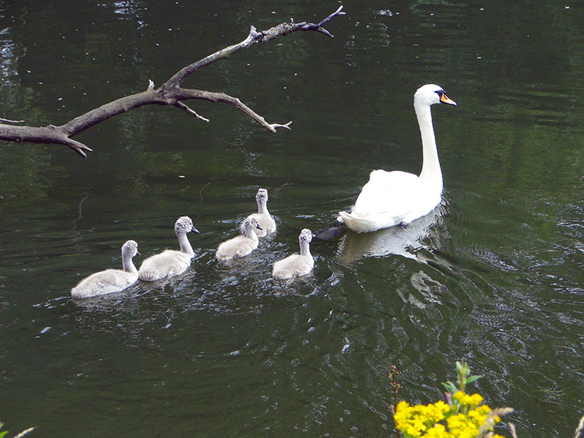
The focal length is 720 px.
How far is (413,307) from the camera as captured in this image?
19.6 feet

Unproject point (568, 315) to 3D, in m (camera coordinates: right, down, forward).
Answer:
(2.26, 0.79, 5.92)

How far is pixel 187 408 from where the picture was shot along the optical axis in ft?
15.7

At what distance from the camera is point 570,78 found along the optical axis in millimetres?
13547

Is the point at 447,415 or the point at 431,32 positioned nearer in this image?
the point at 447,415

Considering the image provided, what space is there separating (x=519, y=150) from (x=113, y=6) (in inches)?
492

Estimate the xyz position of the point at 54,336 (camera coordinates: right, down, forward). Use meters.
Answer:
(-1.85, 0.92, 5.65)

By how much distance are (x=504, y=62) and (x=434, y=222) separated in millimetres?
7521

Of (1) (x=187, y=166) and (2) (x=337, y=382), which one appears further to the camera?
(1) (x=187, y=166)

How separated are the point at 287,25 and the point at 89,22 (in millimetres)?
12547

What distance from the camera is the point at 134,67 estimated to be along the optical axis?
14203 mm

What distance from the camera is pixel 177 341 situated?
18.2ft

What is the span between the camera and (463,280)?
6.51 metres

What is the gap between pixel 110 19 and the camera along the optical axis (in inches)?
697

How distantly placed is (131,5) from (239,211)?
1254 cm

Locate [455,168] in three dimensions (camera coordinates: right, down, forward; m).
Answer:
(2.22, -0.69, 9.84)

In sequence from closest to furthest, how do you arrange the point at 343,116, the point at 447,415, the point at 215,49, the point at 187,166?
1. the point at 447,415
2. the point at 187,166
3. the point at 343,116
4. the point at 215,49

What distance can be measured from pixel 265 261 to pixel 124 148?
14.0 feet

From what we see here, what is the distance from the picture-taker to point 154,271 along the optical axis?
22.1 feet

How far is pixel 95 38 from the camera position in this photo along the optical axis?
53.3 ft

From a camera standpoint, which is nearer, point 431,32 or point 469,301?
point 469,301

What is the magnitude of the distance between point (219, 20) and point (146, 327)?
13.1 meters

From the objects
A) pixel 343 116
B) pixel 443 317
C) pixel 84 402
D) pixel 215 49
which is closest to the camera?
pixel 84 402
